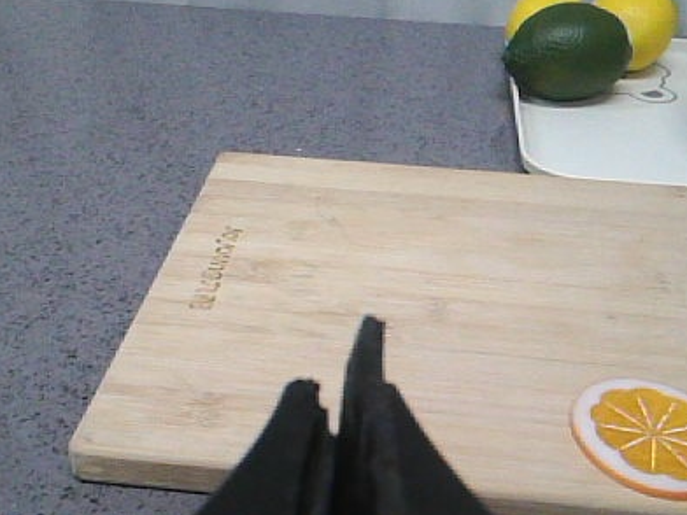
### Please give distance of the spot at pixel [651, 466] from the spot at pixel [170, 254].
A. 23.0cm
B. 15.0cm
A

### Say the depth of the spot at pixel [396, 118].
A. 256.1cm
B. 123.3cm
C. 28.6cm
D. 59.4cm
D

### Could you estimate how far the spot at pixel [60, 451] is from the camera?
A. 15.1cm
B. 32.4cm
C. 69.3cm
B

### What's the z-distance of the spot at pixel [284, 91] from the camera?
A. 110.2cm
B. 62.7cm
B

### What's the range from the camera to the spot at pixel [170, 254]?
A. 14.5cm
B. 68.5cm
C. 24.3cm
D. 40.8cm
D

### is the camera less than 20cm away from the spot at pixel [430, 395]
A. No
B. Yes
A

